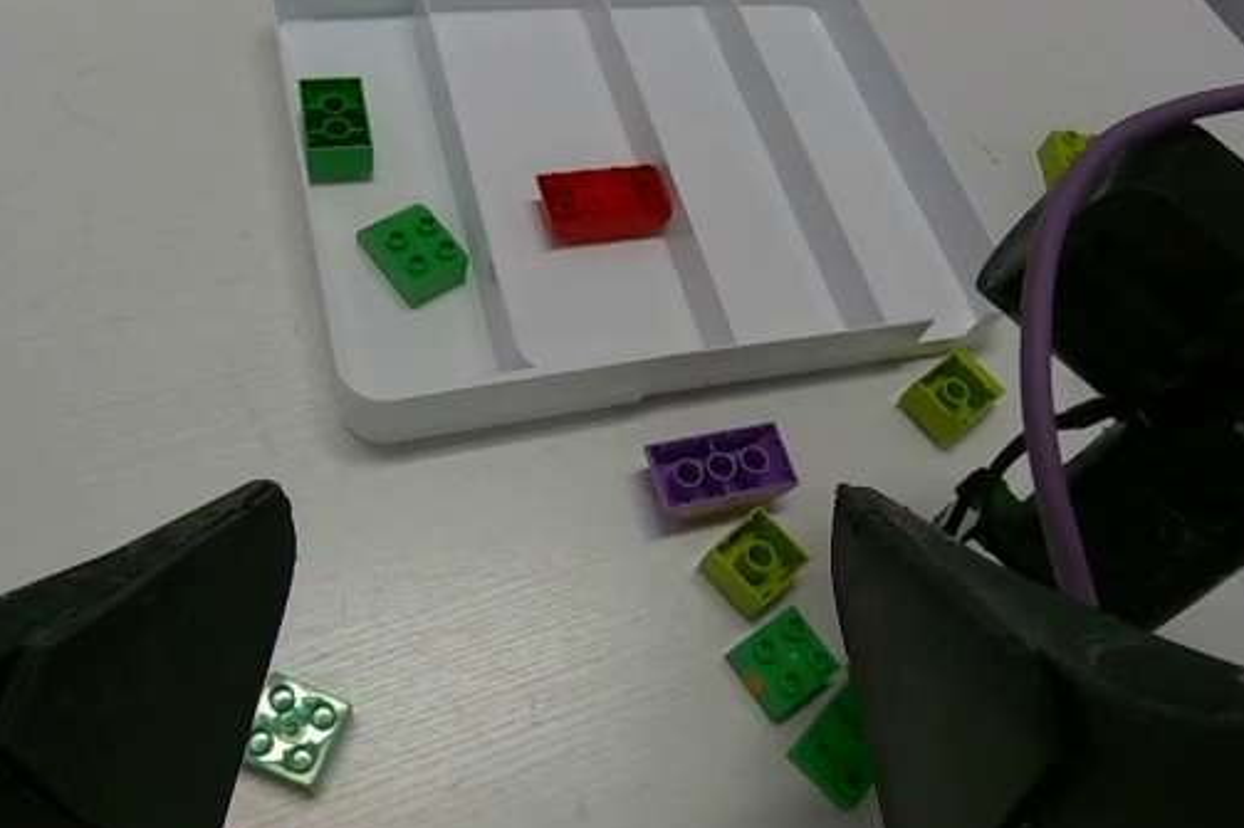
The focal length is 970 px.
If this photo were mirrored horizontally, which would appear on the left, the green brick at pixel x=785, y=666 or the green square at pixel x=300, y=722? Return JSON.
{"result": "the green brick"}
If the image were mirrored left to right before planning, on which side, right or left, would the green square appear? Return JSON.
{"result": "right"}
